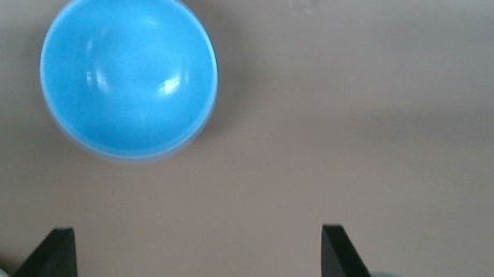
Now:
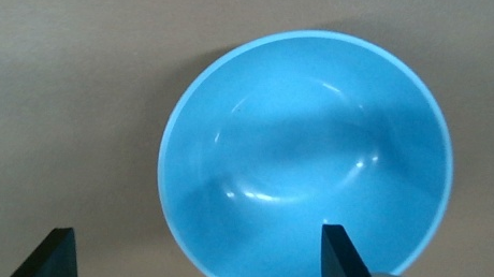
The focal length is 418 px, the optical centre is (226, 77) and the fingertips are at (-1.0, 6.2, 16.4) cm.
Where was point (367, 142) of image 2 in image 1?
[173, 71]
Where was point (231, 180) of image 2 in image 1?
[93, 76]
